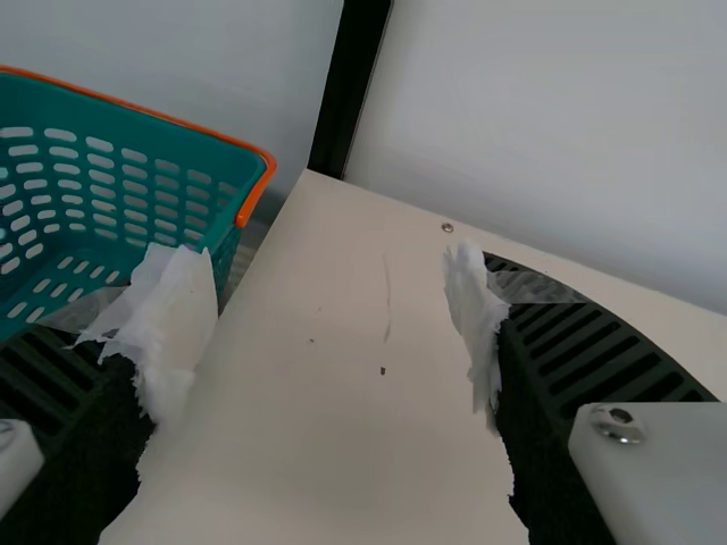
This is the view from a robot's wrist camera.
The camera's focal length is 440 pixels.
more remote of pixel 214,523 and pixel 409,78 ... pixel 409,78
viewer distance to pixel 382,108 ... 47.4 centimetres
pixel 409,78–pixel 74,375 distance ... 43.6 centimetres
estimated depth of pixel 700,184 ... 46.1 centimetres
foreground pick, pixel 656,217 vs pixel 74,375 ... pixel 74,375
pixel 376,344 distance to camera ... 35.4 centimetres
pixel 382,108–pixel 700,184 distance ... 34.4 centimetres
